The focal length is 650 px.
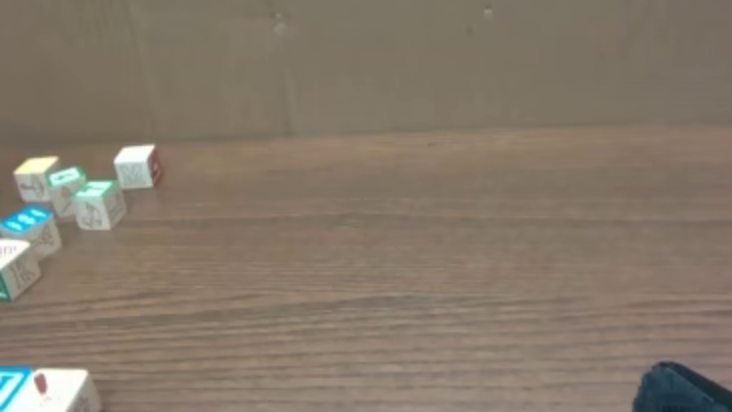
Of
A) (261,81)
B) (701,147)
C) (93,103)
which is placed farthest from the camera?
(93,103)

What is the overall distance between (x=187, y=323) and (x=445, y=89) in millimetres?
333

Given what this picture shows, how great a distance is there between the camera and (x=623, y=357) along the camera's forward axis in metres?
0.357

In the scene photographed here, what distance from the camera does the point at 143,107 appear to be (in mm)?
665

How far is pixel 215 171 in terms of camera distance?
600 millimetres

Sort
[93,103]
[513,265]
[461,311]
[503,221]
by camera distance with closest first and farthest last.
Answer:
1. [461,311]
2. [513,265]
3. [503,221]
4. [93,103]

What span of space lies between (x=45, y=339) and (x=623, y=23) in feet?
1.689

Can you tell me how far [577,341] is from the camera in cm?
37.0

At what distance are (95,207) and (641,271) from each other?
0.400 meters

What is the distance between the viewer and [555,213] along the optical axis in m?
0.488

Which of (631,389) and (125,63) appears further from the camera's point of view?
(125,63)

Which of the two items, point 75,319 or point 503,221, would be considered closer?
point 75,319

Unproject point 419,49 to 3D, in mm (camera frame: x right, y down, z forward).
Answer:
(49, -146, 597)

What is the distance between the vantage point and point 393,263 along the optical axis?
17.63 inches

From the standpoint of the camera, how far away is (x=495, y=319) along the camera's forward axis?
1.284 feet

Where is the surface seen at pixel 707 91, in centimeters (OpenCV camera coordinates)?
(30.1, -10.3, 58.5)

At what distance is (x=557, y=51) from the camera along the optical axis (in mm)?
582

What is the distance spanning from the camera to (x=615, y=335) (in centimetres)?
37.3

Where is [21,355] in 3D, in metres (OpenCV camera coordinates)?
(-0.213, 0.092, 0.394)

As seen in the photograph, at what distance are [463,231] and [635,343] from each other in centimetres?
14.5

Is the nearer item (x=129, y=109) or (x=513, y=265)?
(x=513, y=265)

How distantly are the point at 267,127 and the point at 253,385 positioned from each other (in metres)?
0.349

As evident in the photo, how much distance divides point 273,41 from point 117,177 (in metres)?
0.199
